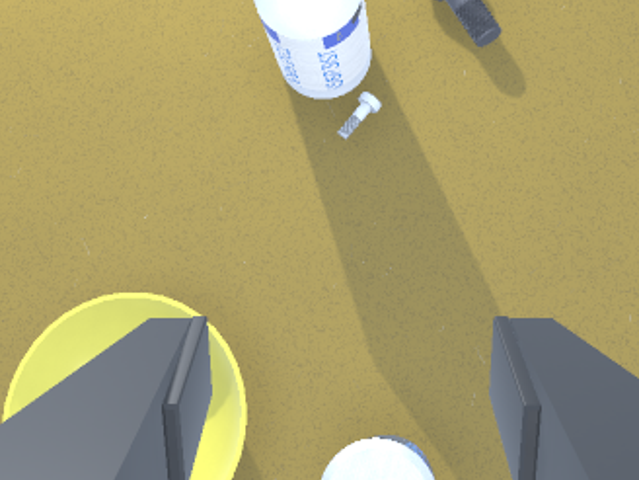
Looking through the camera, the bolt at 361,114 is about 0.536 m away.
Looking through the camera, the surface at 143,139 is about 0.561 m away.
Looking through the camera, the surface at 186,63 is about 0.570 m away.
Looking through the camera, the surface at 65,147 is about 0.567 m away.
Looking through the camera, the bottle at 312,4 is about 0.440 m away.
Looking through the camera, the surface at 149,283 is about 0.540 m away.
